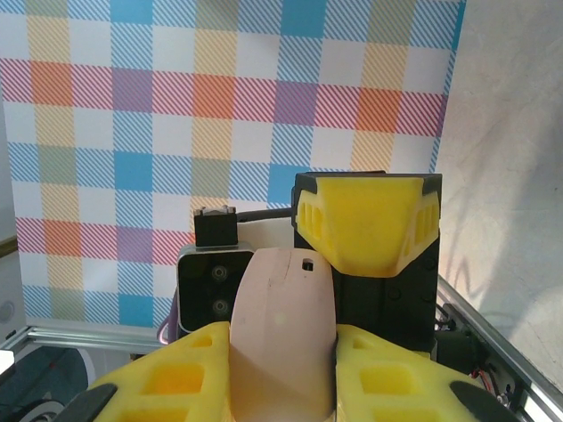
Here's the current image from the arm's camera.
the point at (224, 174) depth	777 millimeters
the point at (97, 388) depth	61 millimeters
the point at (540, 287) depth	405 millimeters
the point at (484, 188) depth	534 millimeters
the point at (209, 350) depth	75 millimeters
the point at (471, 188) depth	569 millimeters
